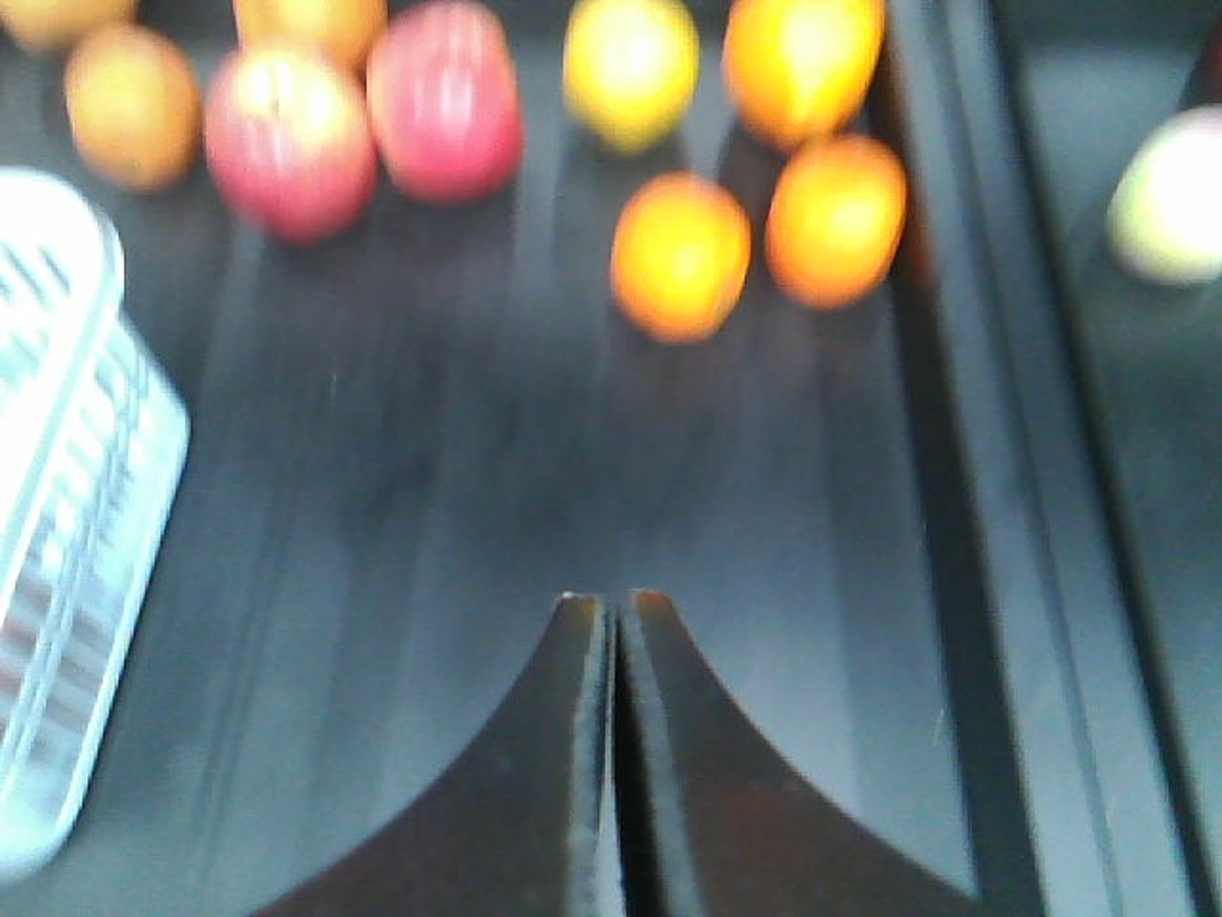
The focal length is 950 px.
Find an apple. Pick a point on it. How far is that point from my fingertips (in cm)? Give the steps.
Where the fingertips would meet: at (612, 666), depth ~ 12.0 cm
Apple: at (291, 151), depth ~ 52.2 cm
Ahead = object depth - fingertip depth = 52.2 - 12.0 = 40.2 cm
Right of the fingertips ~ -17.6 cm
Down from the fingertips ~ -18.3 cm
Straight-line distance = sqrt(ahead**2 + right**2 + down**2) = sqrt(40.2**2 + (-17.6)**2 + (-18.3)**2) = 47.5 cm
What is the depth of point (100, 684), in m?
0.427
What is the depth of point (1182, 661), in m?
0.438
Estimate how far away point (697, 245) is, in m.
0.495
